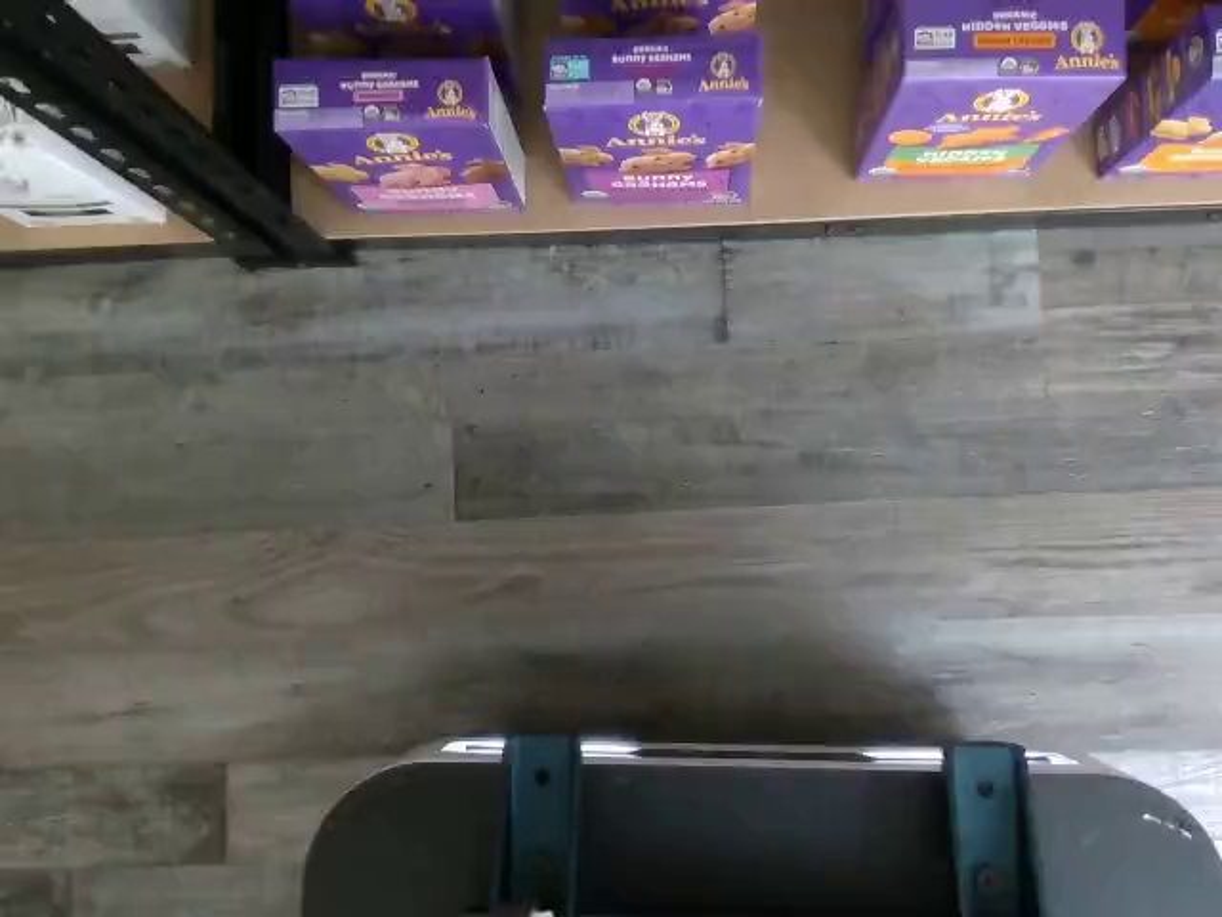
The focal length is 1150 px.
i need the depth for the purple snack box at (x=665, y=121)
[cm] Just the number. 75.4
